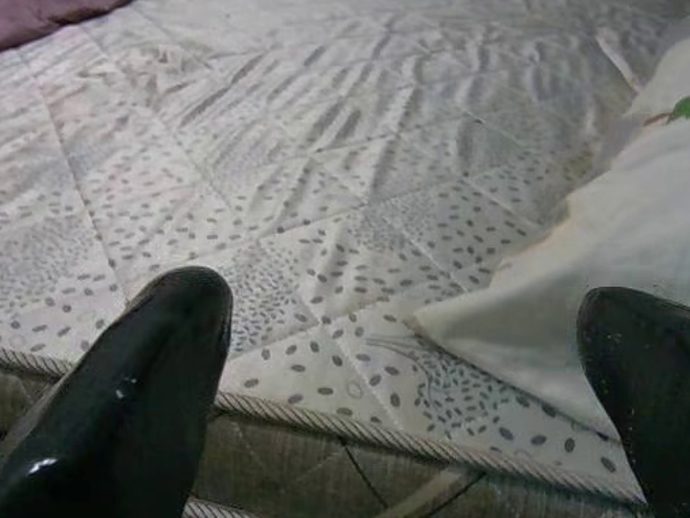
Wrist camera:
Which is nearest the camera out of the surface at column 548, row 330 and the surface at column 76, row 6? The surface at column 548, row 330.
how far away is the surface at column 567, row 474 from the camera in this shot
(in m) 0.279 m.
which is deeper the surface at column 313, row 398 or the surface at column 406, row 111 The surface at column 406, row 111.
Work out whether the surface at column 659, row 513 or the surface at column 15, row 260 is the more distant one. The surface at column 15, row 260.
Say how far the surface at column 548, row 330 is from the surface at column 567, row 474. (in m) 0.075 m.
